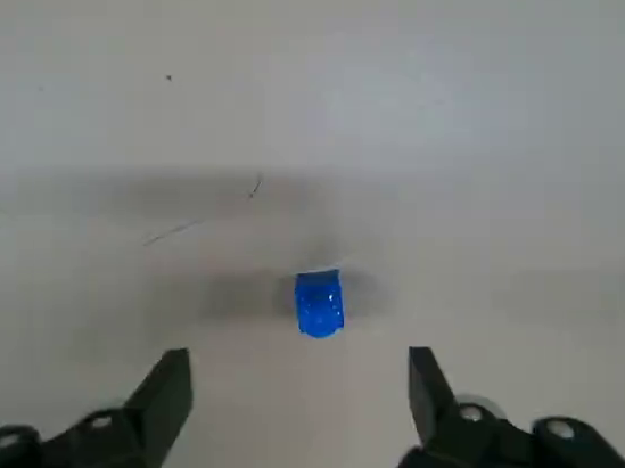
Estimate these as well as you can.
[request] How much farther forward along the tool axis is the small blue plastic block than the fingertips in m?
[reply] 0.11
